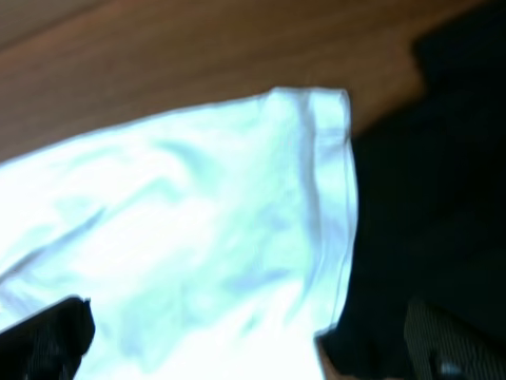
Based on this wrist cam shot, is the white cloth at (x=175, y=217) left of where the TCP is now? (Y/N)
Y
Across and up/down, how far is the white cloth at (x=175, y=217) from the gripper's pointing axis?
left 6.9 centimetres; down 8.4 centimetres
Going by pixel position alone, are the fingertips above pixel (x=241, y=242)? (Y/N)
N
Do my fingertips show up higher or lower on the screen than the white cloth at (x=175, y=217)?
lower
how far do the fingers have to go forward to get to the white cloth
20.3 centimetres
